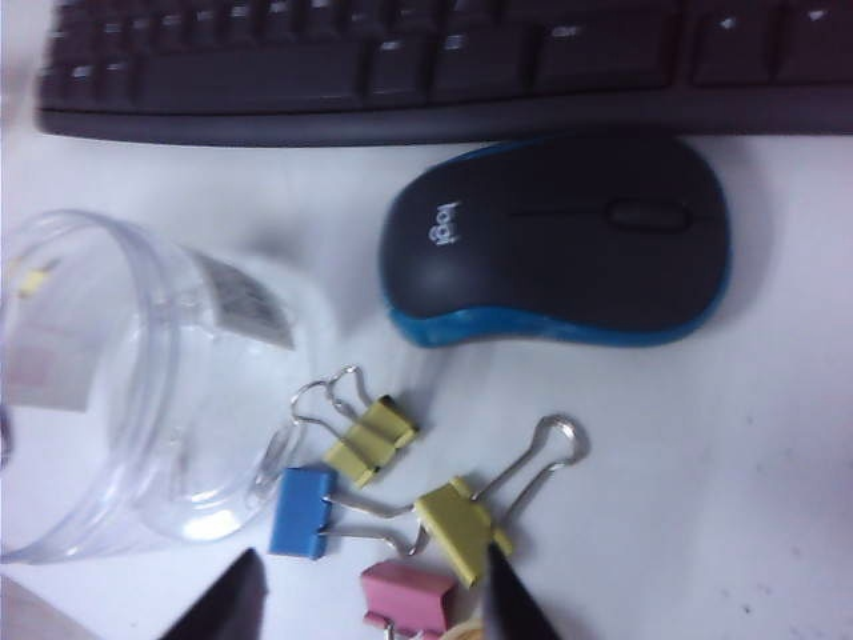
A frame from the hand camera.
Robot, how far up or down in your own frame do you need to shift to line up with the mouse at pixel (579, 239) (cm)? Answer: Up: 2cm
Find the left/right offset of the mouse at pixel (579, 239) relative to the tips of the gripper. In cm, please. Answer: Right: 4cm
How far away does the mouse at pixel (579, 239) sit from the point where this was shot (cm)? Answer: Approx. 15cm
